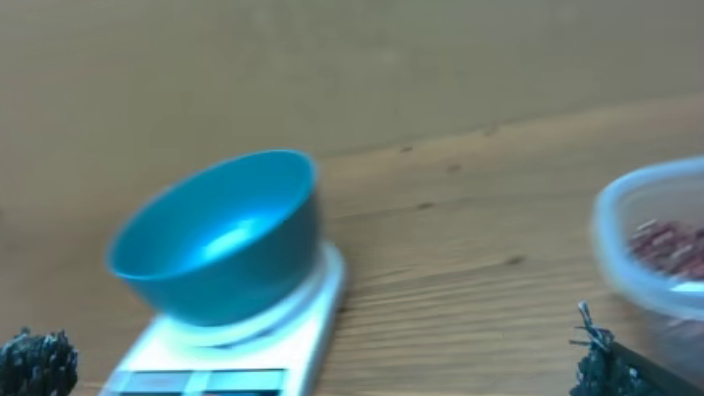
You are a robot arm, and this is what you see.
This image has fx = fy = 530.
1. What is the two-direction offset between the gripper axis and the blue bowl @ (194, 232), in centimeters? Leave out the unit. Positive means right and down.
-12.3, 16.9
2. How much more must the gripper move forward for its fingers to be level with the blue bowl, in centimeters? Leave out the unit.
32.7
